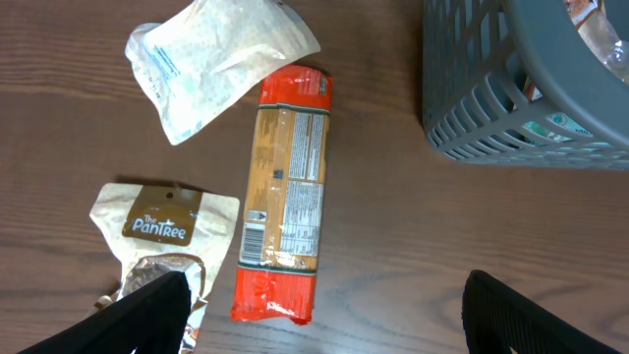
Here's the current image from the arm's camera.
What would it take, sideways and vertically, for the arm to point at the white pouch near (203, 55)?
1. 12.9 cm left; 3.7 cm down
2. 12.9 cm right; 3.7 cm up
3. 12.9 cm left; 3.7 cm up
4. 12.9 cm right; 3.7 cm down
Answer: 3
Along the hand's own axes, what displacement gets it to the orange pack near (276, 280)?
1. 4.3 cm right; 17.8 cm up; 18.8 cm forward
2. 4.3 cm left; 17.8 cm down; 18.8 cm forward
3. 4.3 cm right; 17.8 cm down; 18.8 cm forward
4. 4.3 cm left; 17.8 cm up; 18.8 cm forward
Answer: 2
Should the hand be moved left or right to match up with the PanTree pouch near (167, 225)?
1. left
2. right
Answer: 1
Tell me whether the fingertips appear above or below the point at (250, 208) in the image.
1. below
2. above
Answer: 1
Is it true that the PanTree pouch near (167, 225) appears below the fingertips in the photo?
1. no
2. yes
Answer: 1
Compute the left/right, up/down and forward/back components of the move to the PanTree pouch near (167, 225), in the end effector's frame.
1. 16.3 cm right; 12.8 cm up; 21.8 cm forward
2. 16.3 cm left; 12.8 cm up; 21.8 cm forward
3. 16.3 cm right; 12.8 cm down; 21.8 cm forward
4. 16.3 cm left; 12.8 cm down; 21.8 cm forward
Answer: 4
